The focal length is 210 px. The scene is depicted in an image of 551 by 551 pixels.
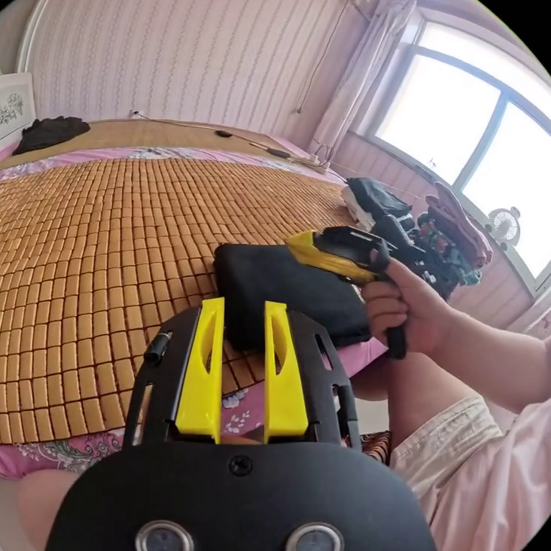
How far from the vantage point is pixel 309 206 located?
0.818 meters

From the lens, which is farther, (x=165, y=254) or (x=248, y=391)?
(x=165, y=254)

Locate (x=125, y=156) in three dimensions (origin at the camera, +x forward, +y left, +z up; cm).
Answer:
(62.7, 56.3, 48.8)

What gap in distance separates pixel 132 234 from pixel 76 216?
0.562ft

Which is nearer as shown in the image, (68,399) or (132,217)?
(68,399)

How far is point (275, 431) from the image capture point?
56 mm

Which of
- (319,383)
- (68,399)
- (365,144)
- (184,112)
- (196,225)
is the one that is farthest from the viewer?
(365,144)

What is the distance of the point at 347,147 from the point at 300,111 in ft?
1.977

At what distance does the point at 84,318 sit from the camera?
21.8 centimetres

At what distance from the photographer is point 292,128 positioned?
6.507 feet

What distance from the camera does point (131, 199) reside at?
0.447 meters

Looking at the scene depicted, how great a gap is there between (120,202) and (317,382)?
0.571 meters

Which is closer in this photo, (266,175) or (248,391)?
(248,391)

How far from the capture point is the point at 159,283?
12.34 inches

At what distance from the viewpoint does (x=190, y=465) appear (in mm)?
37

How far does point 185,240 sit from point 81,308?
24.4 centimetres

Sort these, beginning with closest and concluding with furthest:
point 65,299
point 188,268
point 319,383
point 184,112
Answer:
1. point 319,383
2. point 65,299
3. point 188,268
4. point 184,112

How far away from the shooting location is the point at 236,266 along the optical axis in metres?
0.343

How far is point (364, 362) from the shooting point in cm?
40.8

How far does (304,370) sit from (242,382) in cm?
21.5

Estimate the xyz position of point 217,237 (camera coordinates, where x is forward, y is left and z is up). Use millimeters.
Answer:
(463, 128, 87)

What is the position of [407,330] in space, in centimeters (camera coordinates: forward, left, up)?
(21.8, -15.6, -5.9)

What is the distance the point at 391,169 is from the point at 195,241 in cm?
199.5
